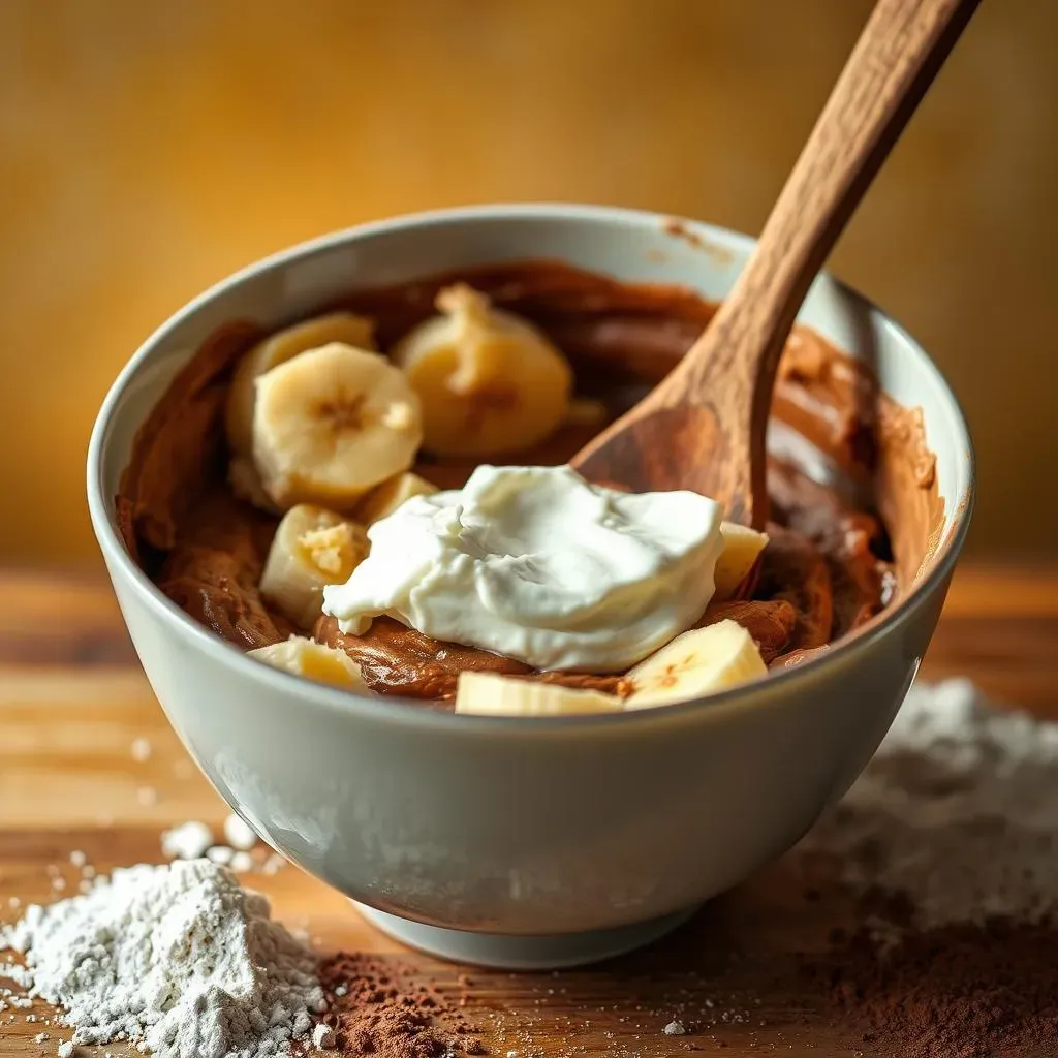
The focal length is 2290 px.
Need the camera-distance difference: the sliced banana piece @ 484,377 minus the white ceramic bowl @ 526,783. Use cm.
11.5 cm
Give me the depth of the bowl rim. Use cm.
35.2 cm
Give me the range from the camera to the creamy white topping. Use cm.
41.0 cm
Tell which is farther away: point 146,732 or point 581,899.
point 146,732
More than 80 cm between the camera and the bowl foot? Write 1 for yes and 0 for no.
0
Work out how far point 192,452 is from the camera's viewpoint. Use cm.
45.7 cm
